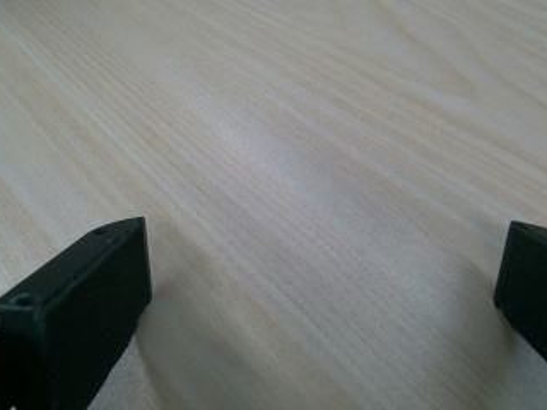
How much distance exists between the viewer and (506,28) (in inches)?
5.64

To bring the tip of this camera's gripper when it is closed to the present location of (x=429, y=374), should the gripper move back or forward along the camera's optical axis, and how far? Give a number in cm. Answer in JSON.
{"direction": "back", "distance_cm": 2.3}

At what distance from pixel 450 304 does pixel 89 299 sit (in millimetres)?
85

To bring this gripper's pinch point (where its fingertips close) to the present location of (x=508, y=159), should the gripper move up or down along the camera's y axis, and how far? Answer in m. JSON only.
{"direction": "up", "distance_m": 0.021}

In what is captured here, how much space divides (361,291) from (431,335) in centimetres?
2.0

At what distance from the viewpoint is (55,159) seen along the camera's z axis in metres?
0.122

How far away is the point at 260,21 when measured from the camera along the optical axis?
0.489ft

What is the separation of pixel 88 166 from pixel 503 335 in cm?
13.0

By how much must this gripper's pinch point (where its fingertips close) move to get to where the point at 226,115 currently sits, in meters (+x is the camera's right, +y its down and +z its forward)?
(-0.028, -0.037, 0.016)

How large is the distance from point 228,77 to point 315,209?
0.061 m

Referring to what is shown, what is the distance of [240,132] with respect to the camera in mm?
124

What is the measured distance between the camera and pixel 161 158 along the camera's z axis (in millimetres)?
121

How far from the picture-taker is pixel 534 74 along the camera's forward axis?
13.2 cm

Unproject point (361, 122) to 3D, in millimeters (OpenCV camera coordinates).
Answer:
(30, -28, 125)

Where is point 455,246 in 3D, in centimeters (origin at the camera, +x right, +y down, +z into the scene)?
(5.2, 1.2, 10.4)

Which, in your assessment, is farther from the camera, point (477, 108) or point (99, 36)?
point (99, 36)

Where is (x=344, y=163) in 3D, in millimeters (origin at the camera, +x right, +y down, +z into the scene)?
(23, -13, 118)

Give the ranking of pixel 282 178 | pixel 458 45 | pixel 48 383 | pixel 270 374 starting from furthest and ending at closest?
pixel 458 45
pixel 282 178
pixel 270 374
pixel 48 383

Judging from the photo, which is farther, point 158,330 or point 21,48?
point 21,48

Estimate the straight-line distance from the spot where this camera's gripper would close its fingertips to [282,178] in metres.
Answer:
0.018

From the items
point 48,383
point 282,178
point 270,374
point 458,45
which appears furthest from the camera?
point 458,45

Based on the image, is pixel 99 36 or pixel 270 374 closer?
pixel 270 374

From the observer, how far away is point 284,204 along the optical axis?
0.367 ft

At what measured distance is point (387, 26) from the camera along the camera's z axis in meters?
0.145

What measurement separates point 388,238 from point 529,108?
7.3 centimetres

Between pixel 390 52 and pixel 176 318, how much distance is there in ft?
0.392

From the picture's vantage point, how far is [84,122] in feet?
0.421
